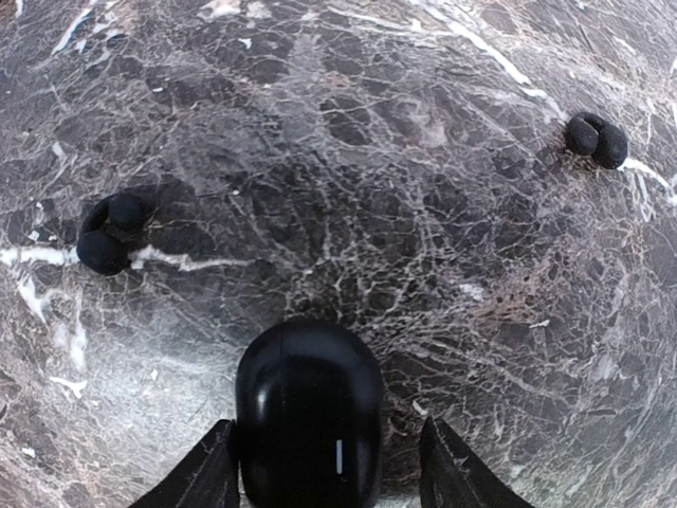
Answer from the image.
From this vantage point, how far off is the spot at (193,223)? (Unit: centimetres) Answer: 10.7 centimeters
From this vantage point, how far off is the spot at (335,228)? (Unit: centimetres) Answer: 10.8 centimeters
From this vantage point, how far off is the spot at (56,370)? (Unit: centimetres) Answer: 10.1 centimeters
